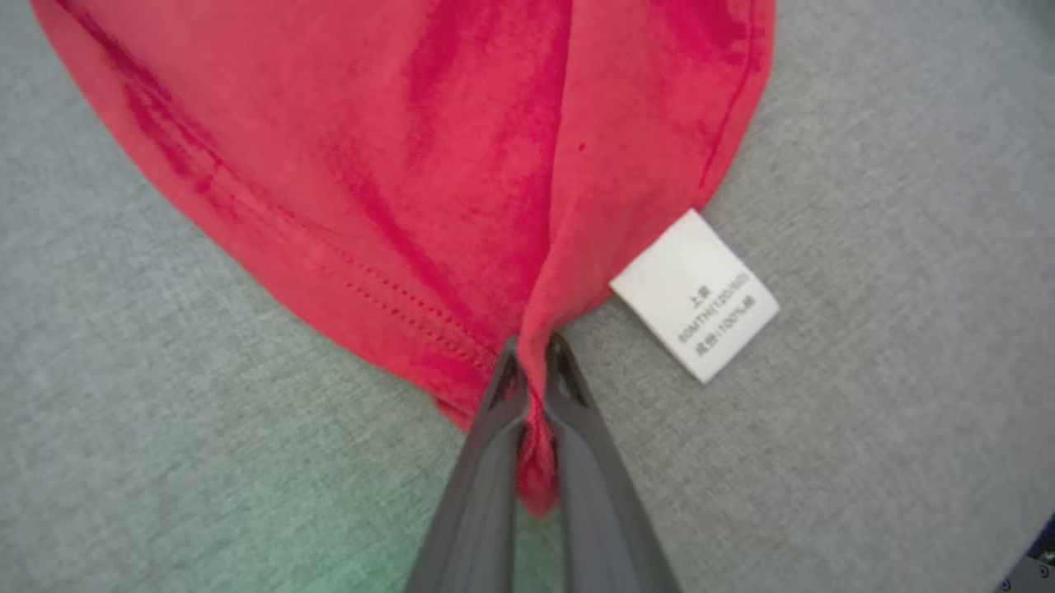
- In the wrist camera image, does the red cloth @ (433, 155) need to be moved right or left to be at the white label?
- right
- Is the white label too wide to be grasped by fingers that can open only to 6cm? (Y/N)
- N
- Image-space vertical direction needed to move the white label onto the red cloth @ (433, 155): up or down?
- up
